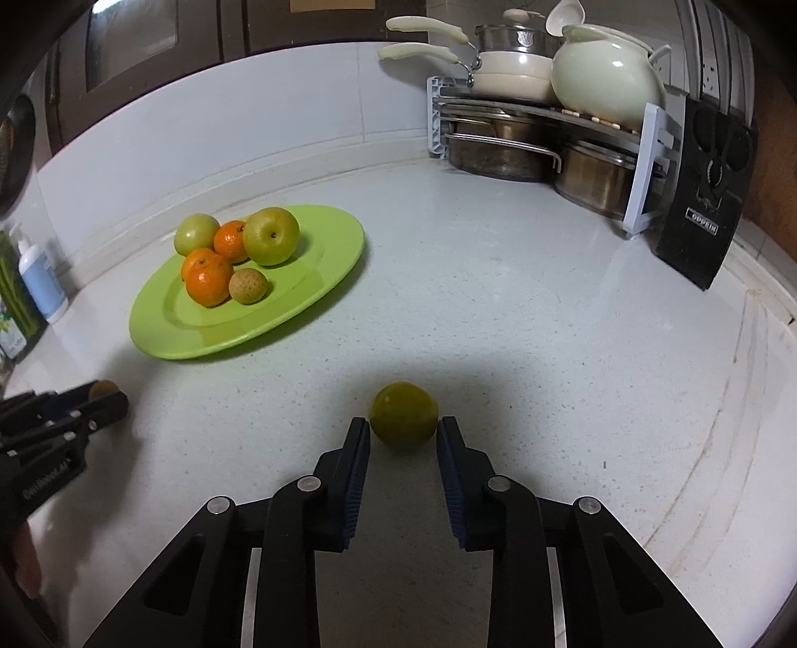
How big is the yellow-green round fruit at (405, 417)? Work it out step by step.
Real size ≈ 2.8 cm
Opposite edges: (379, 391), (428, 440)
Apparent size = √((428 - 379)² + (440 - 391)²) = 69 px
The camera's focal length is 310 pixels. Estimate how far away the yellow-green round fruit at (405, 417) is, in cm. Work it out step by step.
Distance = focal length · real size / apparent size = 310 · 2.8 / 69 = 12.6 cm
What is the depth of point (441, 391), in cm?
15.1
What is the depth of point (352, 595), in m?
0.085
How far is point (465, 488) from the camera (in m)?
0.075
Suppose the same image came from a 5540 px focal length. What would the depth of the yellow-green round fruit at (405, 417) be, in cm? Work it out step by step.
Distance = focal length · real size / apparent size = 5540 · 2.8 / 69 = 224.8 cm
